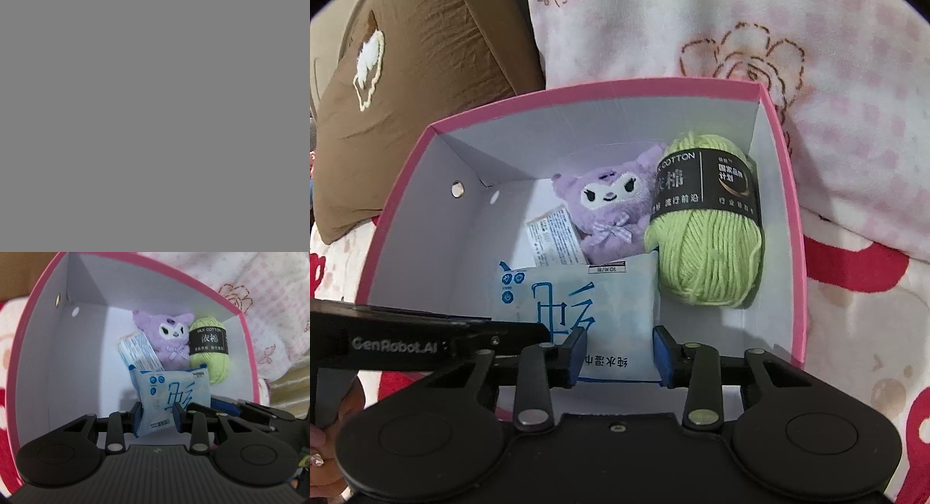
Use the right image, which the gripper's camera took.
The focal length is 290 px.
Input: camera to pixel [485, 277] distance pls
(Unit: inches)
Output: 10.3
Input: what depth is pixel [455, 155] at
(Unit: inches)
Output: 9.7
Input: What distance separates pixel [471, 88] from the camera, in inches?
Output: 8.5
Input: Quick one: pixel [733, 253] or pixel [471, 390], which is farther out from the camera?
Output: pixel [733, 253]
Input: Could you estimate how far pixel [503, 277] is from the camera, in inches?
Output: 6.4
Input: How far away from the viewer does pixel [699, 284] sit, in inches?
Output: 6.4
